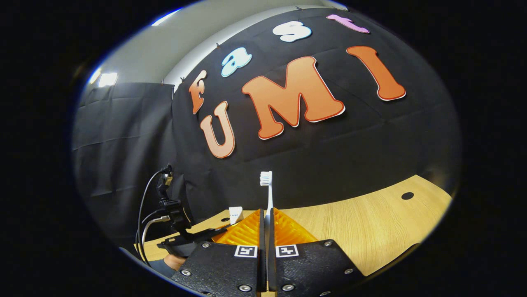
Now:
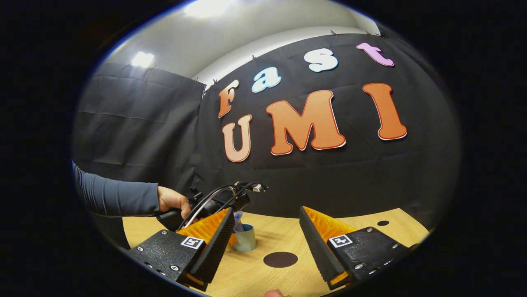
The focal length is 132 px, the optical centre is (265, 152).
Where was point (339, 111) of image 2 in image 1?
[328, 75]
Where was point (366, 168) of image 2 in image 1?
[375, 134]
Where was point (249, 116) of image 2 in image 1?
[225, 103]
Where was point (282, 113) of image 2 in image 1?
[261, 90]
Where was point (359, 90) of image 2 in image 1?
[343, 53]
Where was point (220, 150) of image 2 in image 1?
[204, 149]
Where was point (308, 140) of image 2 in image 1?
[300, 113]
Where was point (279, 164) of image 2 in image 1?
[272, 149]
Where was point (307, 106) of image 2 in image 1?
[289, 76]
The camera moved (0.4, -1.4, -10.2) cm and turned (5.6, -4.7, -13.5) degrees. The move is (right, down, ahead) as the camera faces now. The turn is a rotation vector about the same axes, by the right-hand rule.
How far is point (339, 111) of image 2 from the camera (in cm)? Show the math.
In image 1: (328, 75)
Lens distortion: too large to triangulate
Estimated depth ~ 45.4 cm
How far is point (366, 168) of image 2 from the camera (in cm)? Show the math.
In image 1: (375, 134)
Lens distortion: too large to triangulate
Estimated depth ~ 39.0 cm
